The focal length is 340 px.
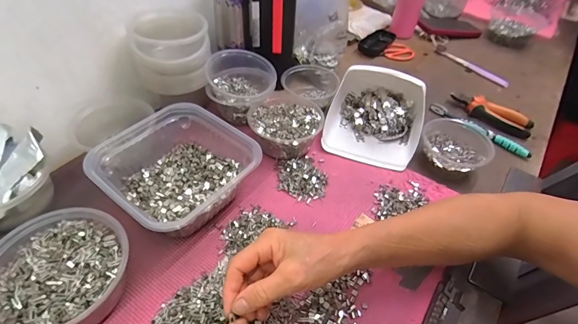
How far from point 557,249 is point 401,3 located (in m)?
0.747

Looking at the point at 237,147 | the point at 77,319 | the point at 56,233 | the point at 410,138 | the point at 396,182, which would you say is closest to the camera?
the point at 77,319

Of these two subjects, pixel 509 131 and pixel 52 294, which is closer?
pixel 52 294

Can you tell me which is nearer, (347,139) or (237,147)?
(237,147)

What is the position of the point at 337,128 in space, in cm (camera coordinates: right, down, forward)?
(8.6, -6.0, 60.2)

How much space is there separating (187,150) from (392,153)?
1.066 feet

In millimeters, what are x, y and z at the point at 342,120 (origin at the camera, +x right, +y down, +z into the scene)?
(96, -73, 608)

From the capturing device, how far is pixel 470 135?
557 millimetres

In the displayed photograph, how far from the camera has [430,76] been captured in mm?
776

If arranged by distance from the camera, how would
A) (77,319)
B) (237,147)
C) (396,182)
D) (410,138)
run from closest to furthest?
(77,319) → (237,147) → (396,182) → (410,138)

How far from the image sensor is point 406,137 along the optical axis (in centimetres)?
57.9

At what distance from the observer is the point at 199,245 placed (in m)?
0.431

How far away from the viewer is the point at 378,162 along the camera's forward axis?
54.5cm

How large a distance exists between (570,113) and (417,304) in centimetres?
93.0

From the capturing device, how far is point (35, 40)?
446 mm

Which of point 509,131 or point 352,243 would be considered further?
point 509,131

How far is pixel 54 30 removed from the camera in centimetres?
45.6

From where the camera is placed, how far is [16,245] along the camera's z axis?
0.362 metres

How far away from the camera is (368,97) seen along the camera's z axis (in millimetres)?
609

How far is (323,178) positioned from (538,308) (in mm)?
550

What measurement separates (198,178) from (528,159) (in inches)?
21.68

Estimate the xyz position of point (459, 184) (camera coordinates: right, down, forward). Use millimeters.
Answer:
(274, 37, 547)

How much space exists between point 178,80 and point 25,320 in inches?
14.08
